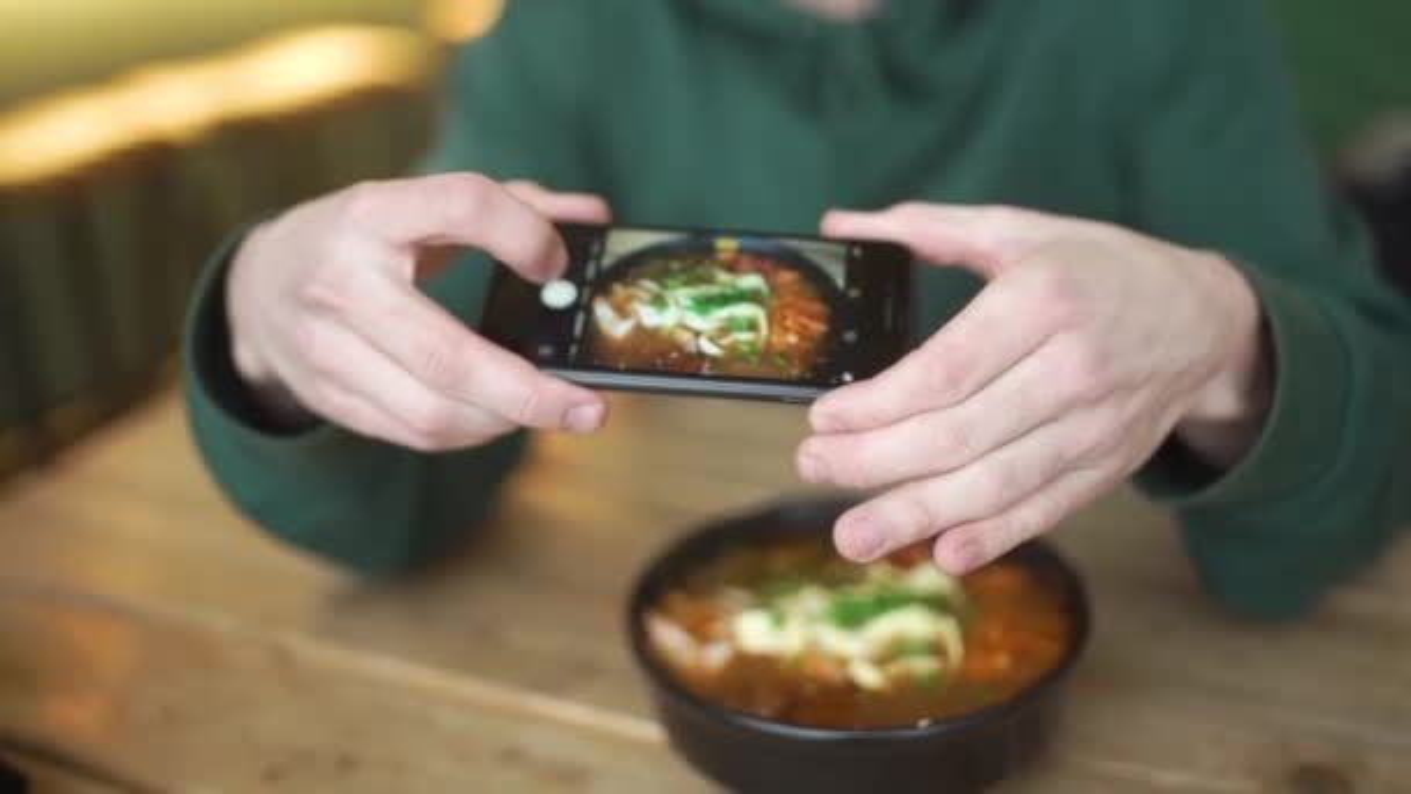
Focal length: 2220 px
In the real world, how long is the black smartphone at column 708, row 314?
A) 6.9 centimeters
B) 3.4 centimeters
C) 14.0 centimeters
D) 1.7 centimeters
C)
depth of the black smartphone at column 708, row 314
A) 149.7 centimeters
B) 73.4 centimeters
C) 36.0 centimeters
B)
